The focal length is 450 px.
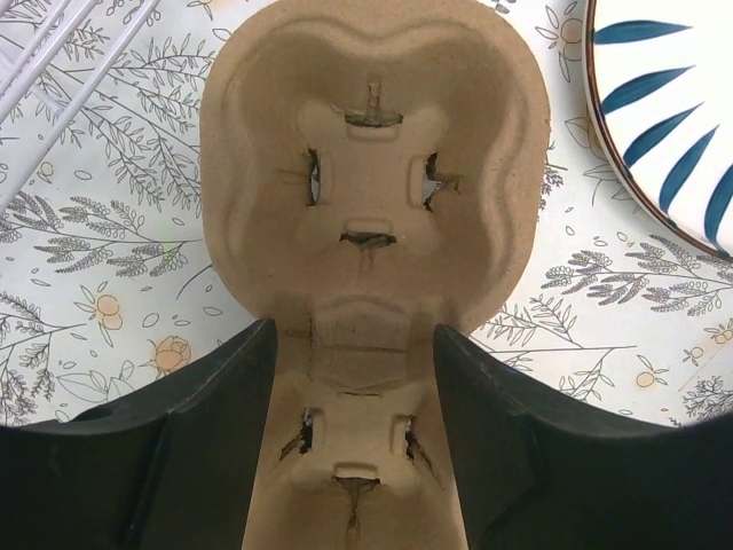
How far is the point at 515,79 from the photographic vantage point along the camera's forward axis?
13.3 cm

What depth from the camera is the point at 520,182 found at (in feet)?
0.462

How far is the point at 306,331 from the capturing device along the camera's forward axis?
0.499 feet

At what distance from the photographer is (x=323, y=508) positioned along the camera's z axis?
0.194m

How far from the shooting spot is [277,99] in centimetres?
14.6

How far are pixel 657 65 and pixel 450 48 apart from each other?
0.114 meters

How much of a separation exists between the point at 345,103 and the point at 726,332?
212 mm

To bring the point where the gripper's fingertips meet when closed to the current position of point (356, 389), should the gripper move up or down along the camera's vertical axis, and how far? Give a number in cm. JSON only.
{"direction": "down", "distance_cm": 1.9}

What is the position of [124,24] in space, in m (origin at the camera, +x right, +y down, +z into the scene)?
(-0.101, -0.110, 0.192)

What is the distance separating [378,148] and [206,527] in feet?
0.453

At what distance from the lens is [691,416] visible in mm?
224

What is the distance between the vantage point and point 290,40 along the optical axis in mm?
130

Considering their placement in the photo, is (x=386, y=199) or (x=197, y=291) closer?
(x=386, y=199)

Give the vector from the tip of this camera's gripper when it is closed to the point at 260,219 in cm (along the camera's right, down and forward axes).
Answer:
(-3.1, -3.8, 0.2)

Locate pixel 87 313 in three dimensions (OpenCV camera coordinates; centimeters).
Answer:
(-13.1, 1.7, 21.6)

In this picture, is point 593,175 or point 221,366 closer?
point 221,366

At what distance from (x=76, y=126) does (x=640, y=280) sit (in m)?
0.271

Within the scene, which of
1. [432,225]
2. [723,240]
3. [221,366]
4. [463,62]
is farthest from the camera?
[723,240]

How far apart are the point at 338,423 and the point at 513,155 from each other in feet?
0.437

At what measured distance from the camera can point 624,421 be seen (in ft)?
0.247

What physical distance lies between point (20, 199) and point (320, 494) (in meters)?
0.193

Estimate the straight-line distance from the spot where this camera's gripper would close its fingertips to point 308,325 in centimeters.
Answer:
1.5

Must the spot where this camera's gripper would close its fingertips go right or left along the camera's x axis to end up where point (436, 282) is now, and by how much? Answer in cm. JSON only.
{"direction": "right", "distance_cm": 2.9}

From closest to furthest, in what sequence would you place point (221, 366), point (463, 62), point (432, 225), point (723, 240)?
point (221, 366), point (463, 62), point (432, 225), point (723, 240)

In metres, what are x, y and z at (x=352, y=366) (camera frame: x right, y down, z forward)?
(-0.002, 0.029, 0.148)

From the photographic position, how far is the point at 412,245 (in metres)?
0.176

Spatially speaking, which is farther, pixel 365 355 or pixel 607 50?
pixel 607 50
